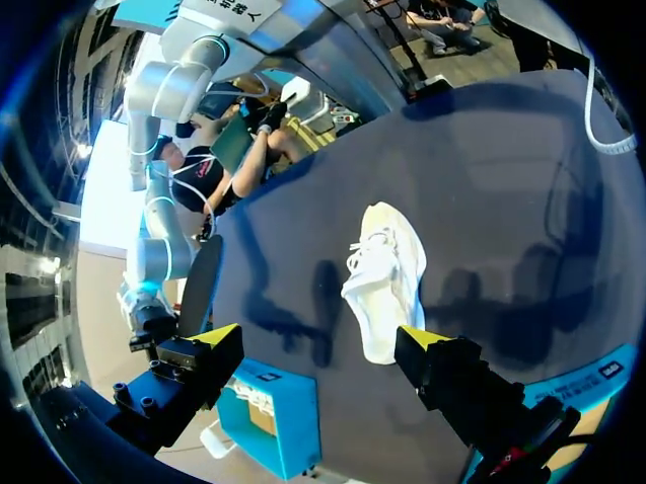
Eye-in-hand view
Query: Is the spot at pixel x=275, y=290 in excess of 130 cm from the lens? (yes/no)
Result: no
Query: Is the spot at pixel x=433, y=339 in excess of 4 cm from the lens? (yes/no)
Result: yes
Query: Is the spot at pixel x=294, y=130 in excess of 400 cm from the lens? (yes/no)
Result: no
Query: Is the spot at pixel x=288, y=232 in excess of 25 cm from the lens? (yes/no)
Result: yes
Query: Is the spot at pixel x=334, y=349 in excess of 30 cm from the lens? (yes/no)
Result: yes
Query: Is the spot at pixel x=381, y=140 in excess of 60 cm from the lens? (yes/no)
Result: no
